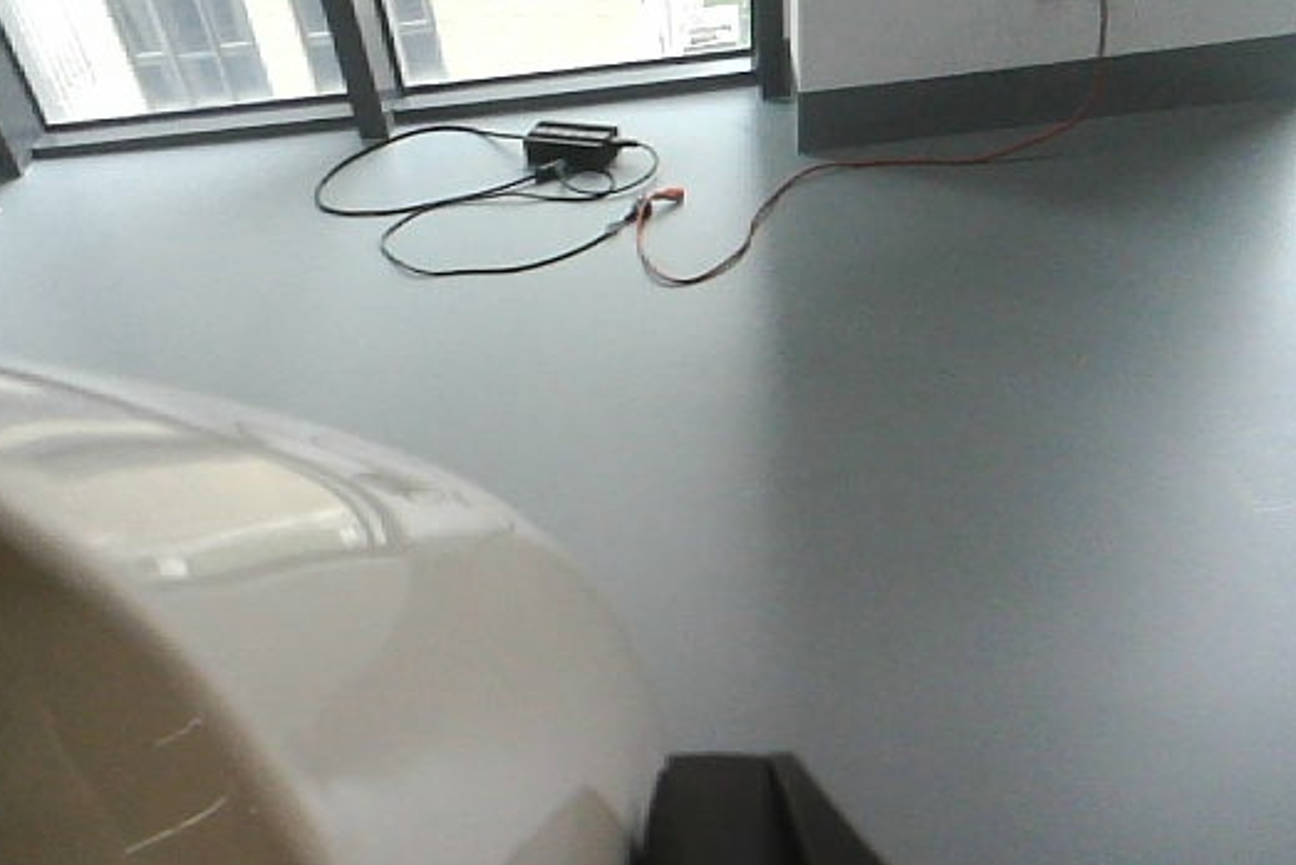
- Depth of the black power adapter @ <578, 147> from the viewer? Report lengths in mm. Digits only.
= 2268
